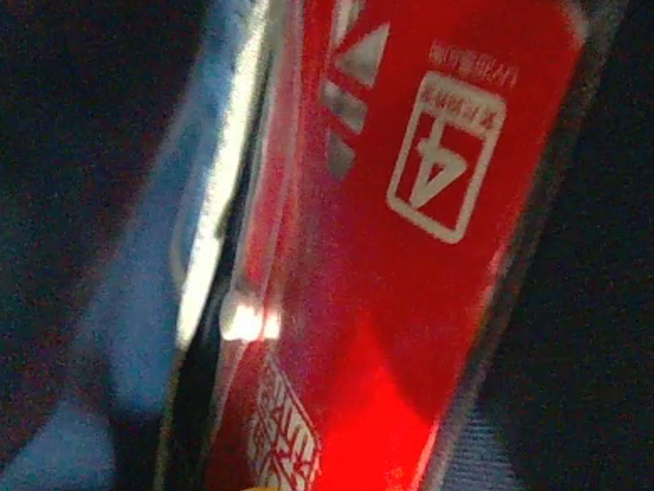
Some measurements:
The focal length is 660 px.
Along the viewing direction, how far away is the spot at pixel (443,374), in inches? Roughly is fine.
3 in
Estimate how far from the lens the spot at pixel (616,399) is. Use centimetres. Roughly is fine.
8 cm
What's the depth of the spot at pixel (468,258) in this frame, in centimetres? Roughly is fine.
8 cm
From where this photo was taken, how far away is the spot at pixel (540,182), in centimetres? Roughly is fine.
8 cm
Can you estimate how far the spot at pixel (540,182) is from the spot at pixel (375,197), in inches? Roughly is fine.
1 in
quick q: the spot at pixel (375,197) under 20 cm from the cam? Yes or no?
yes
